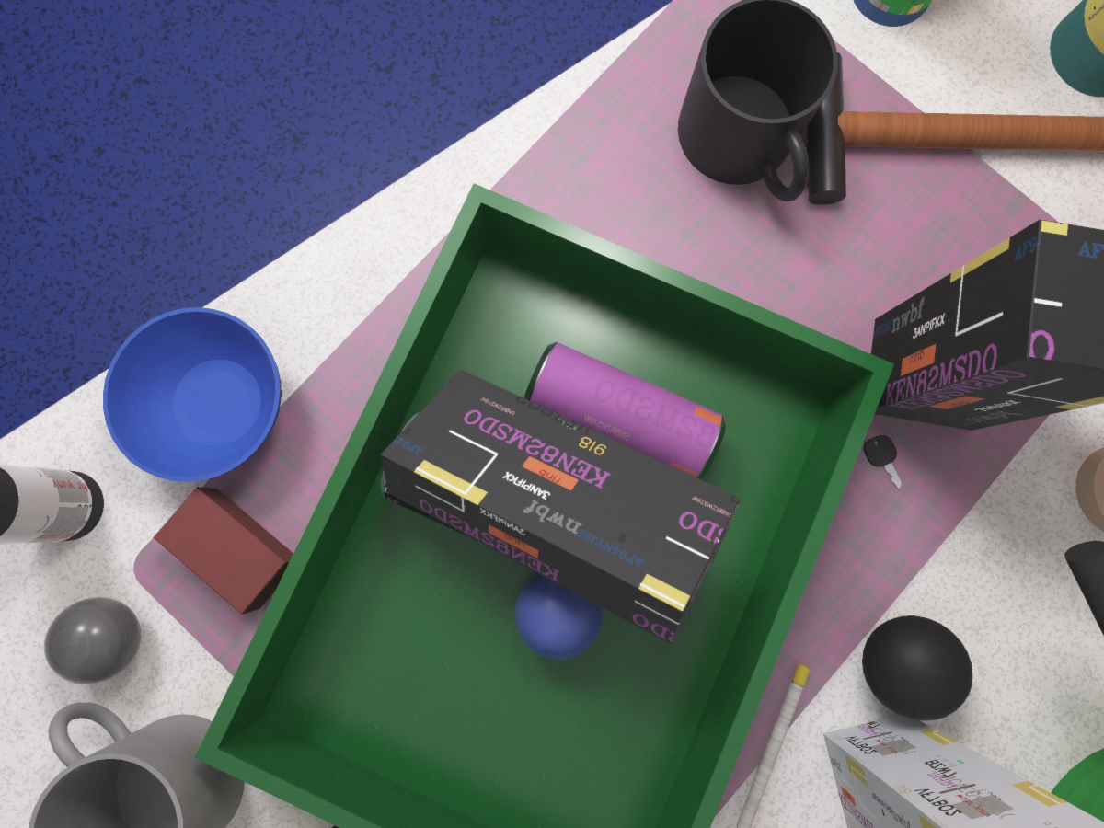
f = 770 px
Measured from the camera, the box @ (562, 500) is 45 centimeters away.
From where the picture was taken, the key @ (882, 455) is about 57 centimeters away.
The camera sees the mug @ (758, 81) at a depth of 60 centimeters.
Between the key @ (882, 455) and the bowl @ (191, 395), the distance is 51 centimeters.
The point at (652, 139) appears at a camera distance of 60 centimeters.
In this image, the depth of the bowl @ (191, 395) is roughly 57 centimeters.
